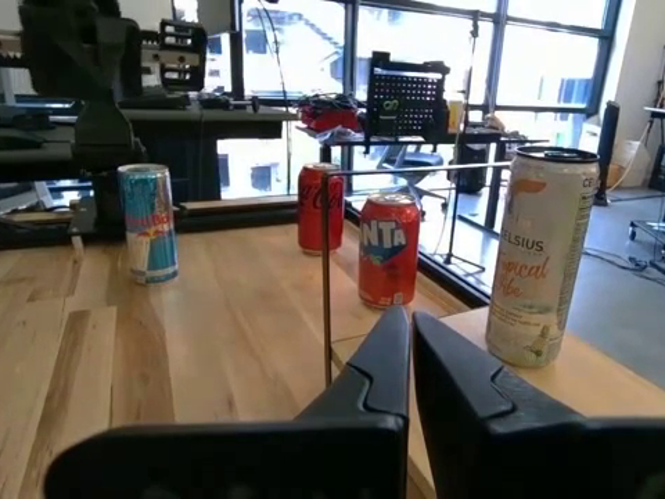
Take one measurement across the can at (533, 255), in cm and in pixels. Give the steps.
True span ≈ 5.3 cm
Endpoints: (499, 250), (578, 263)
Span in pixels = √((578 - 499)² + (263 - 250)²) = 80 px
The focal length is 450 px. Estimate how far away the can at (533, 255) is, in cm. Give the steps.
Distance from the camera = focal length × true span / span in pixels = 450 × 5.3 / 80 = 29.8 cm
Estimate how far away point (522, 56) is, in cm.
450.7
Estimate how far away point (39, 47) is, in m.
0.306
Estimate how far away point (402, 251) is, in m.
0.481
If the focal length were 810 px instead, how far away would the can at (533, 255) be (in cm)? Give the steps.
Distance from the camera = focal length × true span / span in pixels = 810 × 5.3 / 80 = 53.7 cm
